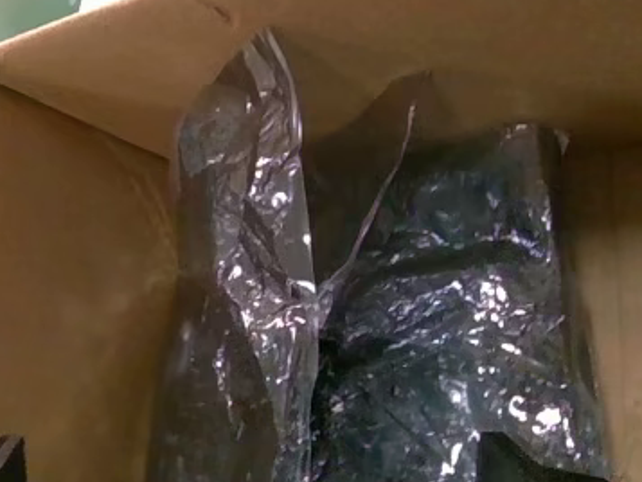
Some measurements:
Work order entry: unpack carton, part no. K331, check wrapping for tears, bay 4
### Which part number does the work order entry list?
K331

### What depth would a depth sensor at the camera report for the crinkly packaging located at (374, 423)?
270 mm.

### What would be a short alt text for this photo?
Shiny dark plastic packaging inside a cardboard box

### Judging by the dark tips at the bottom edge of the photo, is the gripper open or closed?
Open

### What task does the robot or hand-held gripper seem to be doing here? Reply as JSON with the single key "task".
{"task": "reaching into a box to pick up a plastic-wrapped item"}

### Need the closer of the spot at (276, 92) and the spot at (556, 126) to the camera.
The spot at (276, 92).

